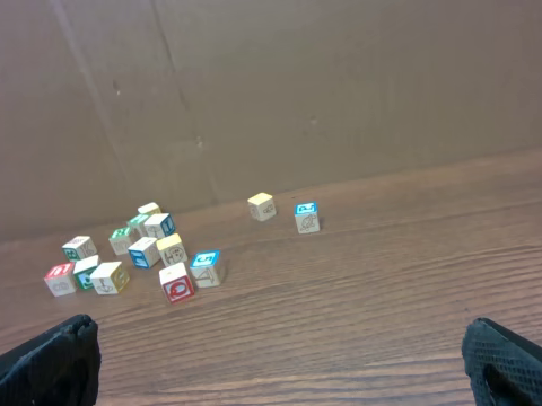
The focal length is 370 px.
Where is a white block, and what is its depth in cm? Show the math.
Pixel: (307, 209)
Endpoints: (305, 203), (308, 233)
Size in pixels = √((308 − 305)² + (233 − 203)²) = 30 px
Real size ≈ 4.0 cm
Depth = focal length × real size ÷ size in pixels = 370 × 4.0 ÷ 30 = 49.3 cm
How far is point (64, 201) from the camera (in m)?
0.664
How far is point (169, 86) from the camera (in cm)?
56.2
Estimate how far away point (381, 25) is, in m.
0.514
